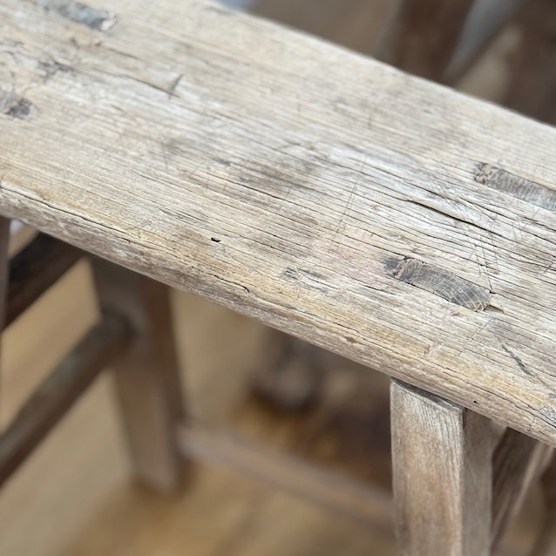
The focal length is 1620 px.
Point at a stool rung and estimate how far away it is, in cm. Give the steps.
Location: (289, 473)
Edge pixels: (179, 430), (392, 515)
Apparent size = √((392 - 179)² + (515 - 430)²) = 229 px
Actual size ≈ 15.2 cm
Depth = focal length · actual size / apparent size = 1620 · 15.2 / 229 = 107.5 cm
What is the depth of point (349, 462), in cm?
120.4
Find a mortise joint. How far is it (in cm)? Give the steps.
Location: (439, 282)
Edge pixels: (385, 261), (489, 301)
Apparent size = √((489 - 385)² + (301 - 261)²) = 111 px
Actual size ≈ 5.0 cm
Depth = focal length · actual size / apparent size = 1620 · 5.0 / 111 = 73.0 cm
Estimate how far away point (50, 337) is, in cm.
125.4
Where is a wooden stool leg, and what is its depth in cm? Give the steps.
Location: (145, 372)
Edge pixels: (125, 269), (166, 491)
Apparent size = √((166 - 125)² + (491 - 269)²) = 226 px
Actual size ≈ 15.2 cm
Depth = focal length · actual size / apparent size = 1620 · 15.2 / 226 = 109.0 cm
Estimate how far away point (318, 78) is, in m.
0.78
